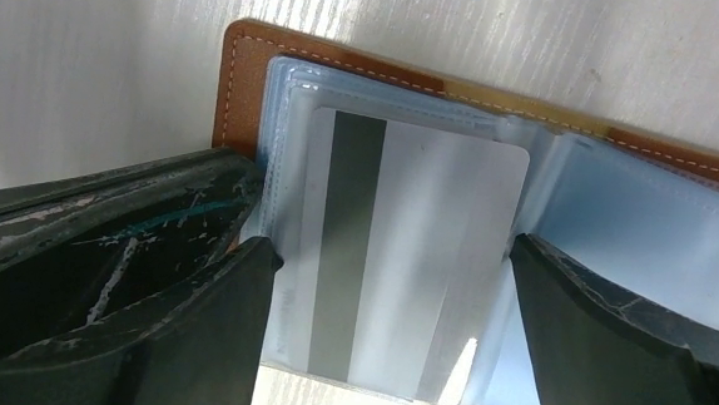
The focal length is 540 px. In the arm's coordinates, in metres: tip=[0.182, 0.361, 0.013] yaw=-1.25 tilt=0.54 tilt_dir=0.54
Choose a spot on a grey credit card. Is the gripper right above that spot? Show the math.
Grey credit card: pixel (408, 245)
Where the gripper would land: (394, 238)
Gap right in the picture: about 0.004 m
Gap up in the picture: about -0.003 m
Picture right, in the arm's axes = (cos(yaw), sin(yaw)) = (cos(-1.25), sin(-1.25)) = (0.315, -0.949)
Picture up, in the arm's axes = (-sin(yaw), cos(yaw)) = (0.949, 0.315)
Move = gap right * picture right + gap up * picture up = 0.004 * (0.315, -0.949) + (-0.003) * (0.949, 0.315) = (-0.002, -0.005) m
Goal = tip + move = (0.182, 0.361) + (-0.002, -0.005) = (0.180, 0.356) m
Distance to move = sqrt((-0.002)^2 + (-0.005)^2) = 0.005 m
Lined up (within 0.02 m)? 0.005 < 0.02, so yes
